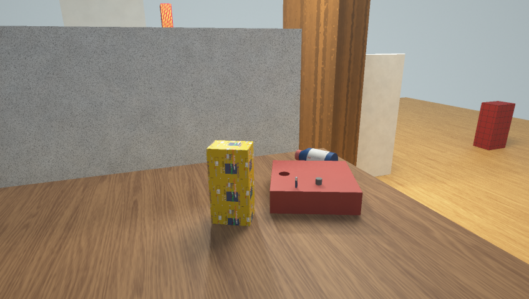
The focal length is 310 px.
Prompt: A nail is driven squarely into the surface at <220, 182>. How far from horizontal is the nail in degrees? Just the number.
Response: 0

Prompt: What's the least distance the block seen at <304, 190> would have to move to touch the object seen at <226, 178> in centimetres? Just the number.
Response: 3.1

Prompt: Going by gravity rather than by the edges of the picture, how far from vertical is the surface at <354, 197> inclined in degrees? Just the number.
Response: 0

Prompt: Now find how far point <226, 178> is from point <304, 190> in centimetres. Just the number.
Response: 16.2

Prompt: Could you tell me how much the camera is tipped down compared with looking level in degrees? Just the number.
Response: 18

